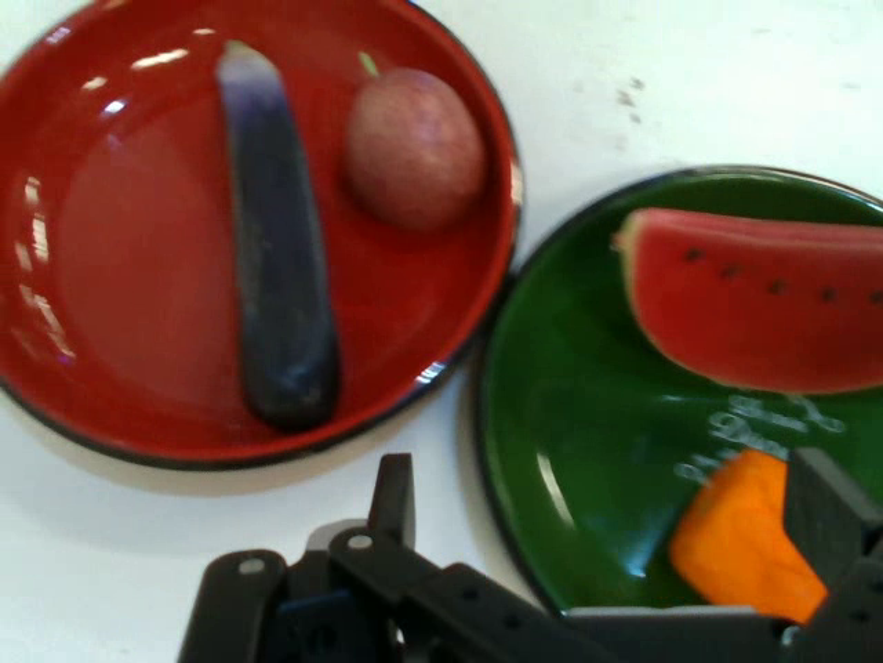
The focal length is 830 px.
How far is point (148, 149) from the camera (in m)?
0.398
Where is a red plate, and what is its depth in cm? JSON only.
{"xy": [117, 297], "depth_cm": 36.9}
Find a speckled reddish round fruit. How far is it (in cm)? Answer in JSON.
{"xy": [415, 148], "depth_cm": 33.2}
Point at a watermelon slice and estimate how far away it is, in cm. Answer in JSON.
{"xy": [752, 303], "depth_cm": 29.9}
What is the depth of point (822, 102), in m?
0.403
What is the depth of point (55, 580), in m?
0.326
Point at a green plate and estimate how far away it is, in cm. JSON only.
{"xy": [602, 438], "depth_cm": 34.0}
